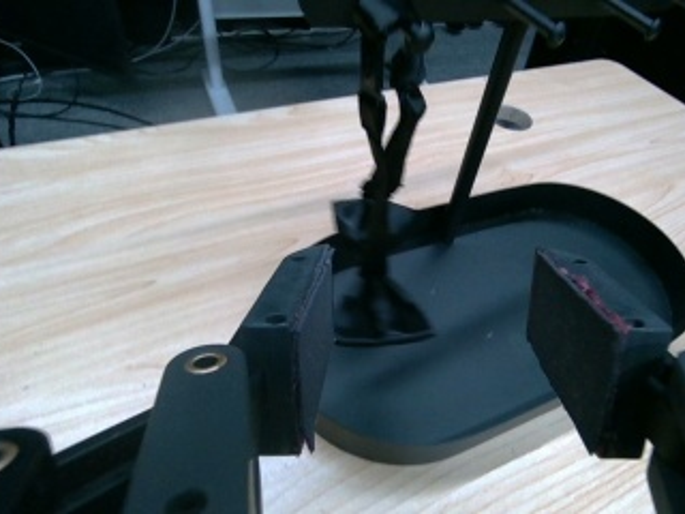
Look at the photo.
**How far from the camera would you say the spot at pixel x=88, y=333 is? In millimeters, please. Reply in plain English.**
The depth of the spot at pixel x=88, y=333 is 286 millimeters.

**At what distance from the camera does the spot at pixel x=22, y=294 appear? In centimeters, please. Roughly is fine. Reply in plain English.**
The camera sees the spot at pixel x=22, y=294 at a depth of 30 centimeters.

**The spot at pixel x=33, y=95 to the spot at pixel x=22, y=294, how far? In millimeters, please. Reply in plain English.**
The direct distance between the spot at pixel x=33, y=95 and the spot at pixel x=22, y=294 works out to 1573 millimeters.

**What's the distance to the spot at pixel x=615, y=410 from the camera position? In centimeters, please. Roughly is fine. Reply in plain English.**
The range from the camera to the spot at pixel x=615, y=410 is 7 centimeters.

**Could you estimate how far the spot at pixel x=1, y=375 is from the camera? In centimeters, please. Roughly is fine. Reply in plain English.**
The distance between the lens and the spot at pixel x=1, y=375 is 27 centimeters.

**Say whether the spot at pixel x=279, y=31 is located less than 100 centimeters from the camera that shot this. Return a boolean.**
false

